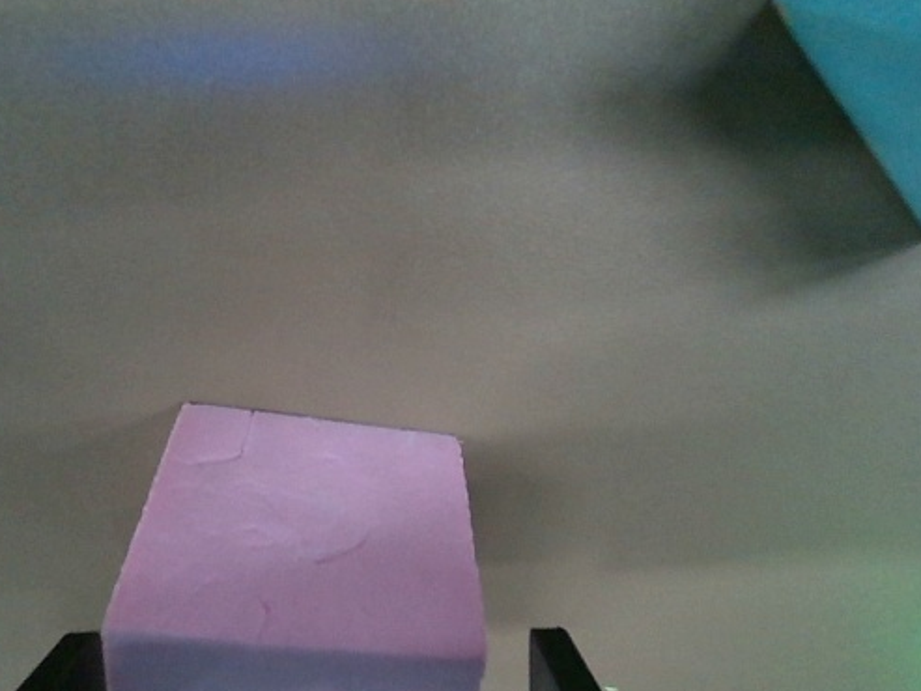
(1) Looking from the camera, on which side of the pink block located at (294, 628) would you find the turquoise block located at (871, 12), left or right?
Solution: Right.
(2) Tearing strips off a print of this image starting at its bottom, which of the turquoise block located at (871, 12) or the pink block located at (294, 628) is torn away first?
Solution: The pink block.
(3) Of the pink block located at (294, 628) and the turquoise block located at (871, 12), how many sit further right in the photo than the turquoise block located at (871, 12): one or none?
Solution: None.
